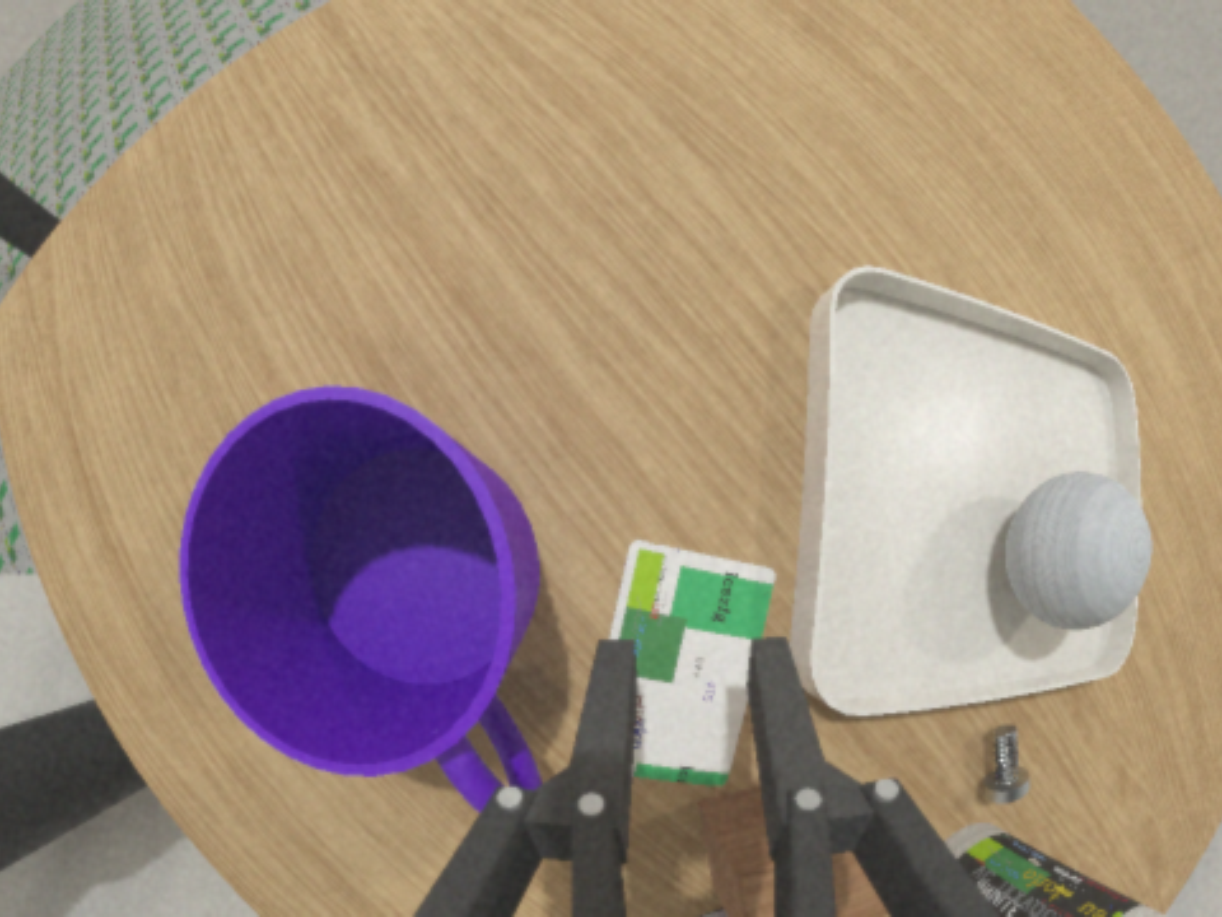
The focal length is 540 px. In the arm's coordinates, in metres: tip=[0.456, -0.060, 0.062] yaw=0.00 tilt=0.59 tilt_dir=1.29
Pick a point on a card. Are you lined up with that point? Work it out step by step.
Card: at (688, 655)
Where the gripper would land: (660, 629)
Gap right in the image ≈ 0.010 m
Gap up in the image ≈ -0.010 m
Image right, in the arm's axes = (cos(yaw), sin(yaw)) = (cos(0.00), sin(0.00)) = (1.000, 0.000)
Image up, in the arm's axes = (-sin(yaw), cos(yaw)) = (0.000, 1.000)
Move = gap right * image right + gap up * image up = 0.010 * (1.000, 0.000) + (-0.010) * (0.000, 1.000) = (0.010, -0.010) m
New position = tip + move = (0.456, -0.060) + (0.010, -0.010) = (0.466, -0.070) m
Distance to move = sqrt(0.010^2 + (-0.010)^2) = 0.014 m
Lined up (within 0.02 m)? 0.014 < 0.02, so yes
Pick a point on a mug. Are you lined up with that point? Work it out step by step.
Mug: at (360, 589)
Where the gripper would land: (660, 629)
Gap right in the image ≈ -0.105 m
Gap up in the image ≈ 0.011 m
Image right, in the arm's axes = (cos(yaw), sin(yaw)) = (cos(0.00), sin(0.00)) = (1.000, 0.000)
Image up, in the arm's axes = (-sin(yaw), cos(yaw)) = (0.000, 1.000)
Move = gap right * image right + gap up * image up = -0.105 * (1.000, 0.000) + 0.011 * (0.000, 1.000) = (-0.105, 0.011) m
New position = tip + move = (0.456, -0.060) + (-0.105, 0.011) = (0.351, -0.049) m
Distance to move = sqrt((-0.105)^2 + 0.011^2) = 0.106 m
Lined up (within 0.02 m)? 0.106 >= 0.02, so no
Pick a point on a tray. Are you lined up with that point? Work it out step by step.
Tray: at (943, 495)
Where the gripper would land: (660, 629)
Gap right in the image ≈ 0.119 m
Gap up in the image ≈ 0.047 m
Image right, in the arm's axes = (cos(yaw), sin(yaw)) = (cos(0.00), sin(0.00)) = (1.000, 0.000)
Image up, in the arm's axes = (-sin(yaw), cos(yaw)) = (0.000, 1.000)
Move = gap right * image right + gap up * image up = 0.119 * (1.000, 0.000) + 0.047 * (0.000, 1.000) = (0.119, 0.047) m
New position = tip + move = (0.456, -0.060) + (0.119, 0.047) = (0.575, -0.013) m
Distance to move = sqrt(0.119^2 + 0.047^2) = 0.128 m
Lined up (within 0.02 m)? 0.128 >= 0.02, so no
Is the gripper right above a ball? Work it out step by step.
Ball: at (1078, 551)
Where the gripper would land: (660, 629)
Gap right in the image ≈ 0.143 m
Gap up in the image ≈ 0.021 m
Image right, in the arm's axes = (cos(yaw), sin(yaw)) = (cos(0.00), sin(0.00)) = (1.000, 0.000)
Image up, in the arm's axes = (-sin(yaw), cos(yaw)) = (0.000, 1.000)
Move = gap right * image right + gap up * image up = 0.143 * (1.000, 0.000) + 0.021 * (0.000, 1.000) = (0.143, 0.021) m
New position = tip + move = (0.456, -0.060) + (0.143, 0.021) = (0.599, -0.039) m
Distance to move = sqrt(0.143^2 + 0.021^2) = 0.145 m
Lined up (within 0.02 m)? 0.145 >= 0.02, so no
